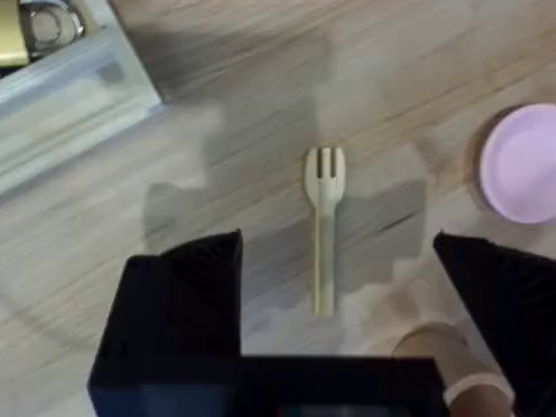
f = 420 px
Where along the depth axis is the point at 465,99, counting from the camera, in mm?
290 millimeters.

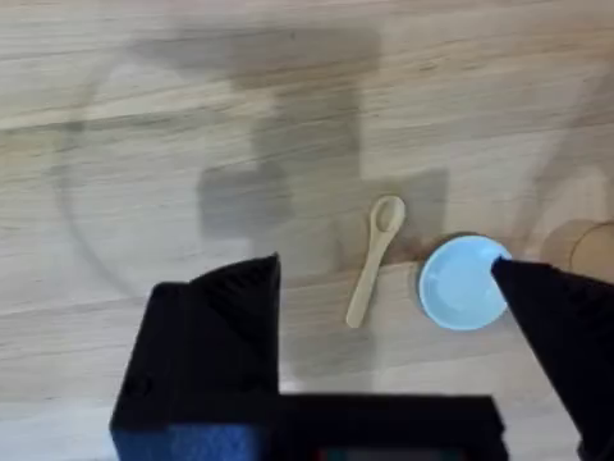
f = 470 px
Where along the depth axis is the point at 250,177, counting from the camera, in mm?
348 millimeters.

